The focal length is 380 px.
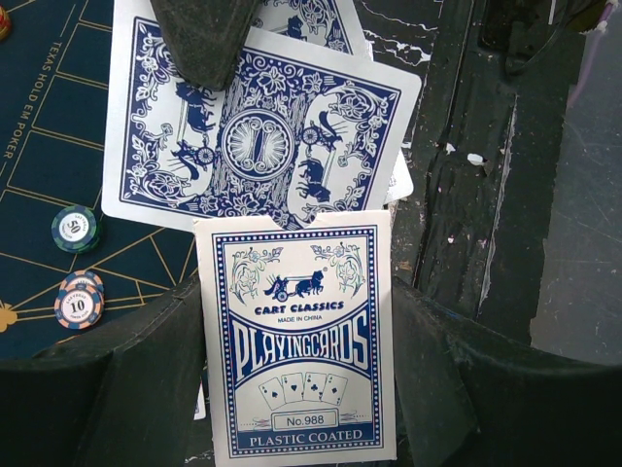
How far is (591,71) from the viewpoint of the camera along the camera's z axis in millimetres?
416

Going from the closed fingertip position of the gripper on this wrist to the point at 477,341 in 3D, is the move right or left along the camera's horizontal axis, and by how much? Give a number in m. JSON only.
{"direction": "right", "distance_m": 0.038}

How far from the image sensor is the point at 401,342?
0.388 feet

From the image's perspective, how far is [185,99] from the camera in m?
0.118

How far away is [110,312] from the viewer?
1.134 feet

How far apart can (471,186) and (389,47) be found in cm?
17.5

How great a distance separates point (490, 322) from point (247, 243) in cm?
32.0

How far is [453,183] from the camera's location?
0.391 metres

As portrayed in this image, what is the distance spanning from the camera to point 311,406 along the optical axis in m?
0.129

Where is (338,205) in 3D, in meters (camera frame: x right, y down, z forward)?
(0.011, -0.010, 0.126)

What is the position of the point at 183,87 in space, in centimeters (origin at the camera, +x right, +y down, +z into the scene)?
(-3.7, -4.6, 11.8)

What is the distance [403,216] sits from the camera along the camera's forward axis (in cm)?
38.8

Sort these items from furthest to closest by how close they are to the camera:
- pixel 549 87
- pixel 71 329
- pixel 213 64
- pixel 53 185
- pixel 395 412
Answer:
1. pixel 549 87
2. pixel 53 185
3. pixel 71 329
4. pixel 213 64
5. pixel 395 412

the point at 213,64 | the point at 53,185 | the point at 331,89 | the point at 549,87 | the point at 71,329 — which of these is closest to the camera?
the point at 213,64

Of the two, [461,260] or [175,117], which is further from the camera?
[461,260]

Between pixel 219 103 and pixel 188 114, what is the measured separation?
0.010 m

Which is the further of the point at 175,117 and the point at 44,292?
the point at 44,292

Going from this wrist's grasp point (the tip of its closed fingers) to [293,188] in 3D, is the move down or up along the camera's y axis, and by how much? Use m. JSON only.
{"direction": "up", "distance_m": 0.034}

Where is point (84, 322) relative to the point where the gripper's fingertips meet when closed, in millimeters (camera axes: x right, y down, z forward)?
(-191, 57, 182)

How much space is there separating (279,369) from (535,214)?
0.361 m

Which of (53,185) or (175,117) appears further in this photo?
(53,185)

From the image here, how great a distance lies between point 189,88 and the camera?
0.387ft

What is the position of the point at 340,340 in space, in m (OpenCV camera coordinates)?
(0.008, 0.023, 0.085)

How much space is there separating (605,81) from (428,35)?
20.2cm

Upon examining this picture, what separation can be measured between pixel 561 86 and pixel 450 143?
0.144 metres

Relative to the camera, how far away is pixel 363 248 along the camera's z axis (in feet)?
0.416

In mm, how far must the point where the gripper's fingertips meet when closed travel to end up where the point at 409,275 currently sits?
251
